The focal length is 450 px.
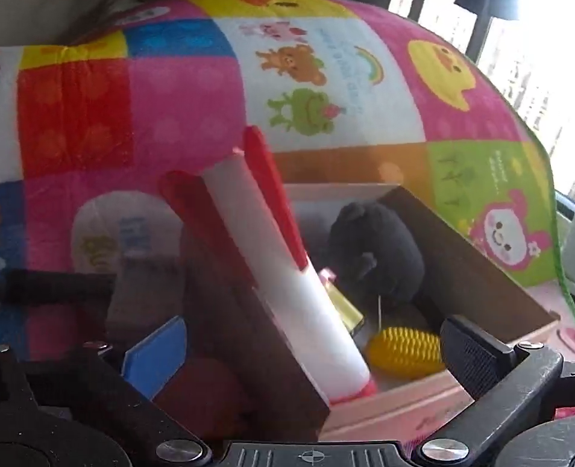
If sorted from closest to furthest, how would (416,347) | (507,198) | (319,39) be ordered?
(416,347) → (319,39) → (507,198)

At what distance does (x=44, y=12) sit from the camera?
0.74 meters

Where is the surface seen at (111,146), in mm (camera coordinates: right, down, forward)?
(-147, -71, 352)

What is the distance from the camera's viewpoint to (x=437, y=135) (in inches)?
18.92

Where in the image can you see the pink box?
[502, 295]

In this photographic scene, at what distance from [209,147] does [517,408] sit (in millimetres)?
346

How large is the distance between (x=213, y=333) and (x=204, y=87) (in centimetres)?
21.5

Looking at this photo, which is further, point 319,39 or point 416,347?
point 319,39

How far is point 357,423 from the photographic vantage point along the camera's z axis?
0.19 m

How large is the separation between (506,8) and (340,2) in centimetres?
131.8

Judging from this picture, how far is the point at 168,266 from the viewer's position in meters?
0.32

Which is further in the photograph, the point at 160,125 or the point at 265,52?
the point at 265,52

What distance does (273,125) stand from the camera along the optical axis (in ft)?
1.32

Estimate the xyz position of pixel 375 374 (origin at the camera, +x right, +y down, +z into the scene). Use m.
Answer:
(0.055, 0.090, 0.272)

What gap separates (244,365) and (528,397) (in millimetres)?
182

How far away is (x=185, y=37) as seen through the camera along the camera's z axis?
1.298ft

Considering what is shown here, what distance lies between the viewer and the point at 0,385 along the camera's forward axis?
8.2cm

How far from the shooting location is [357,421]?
19.1cm

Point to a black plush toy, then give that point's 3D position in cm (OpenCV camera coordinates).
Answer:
[376, 244], at (6.3, 0.8, 31.7)

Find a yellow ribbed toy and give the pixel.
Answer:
(402, 349)

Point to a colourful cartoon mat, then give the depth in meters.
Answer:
(128,102), 0.350 meters
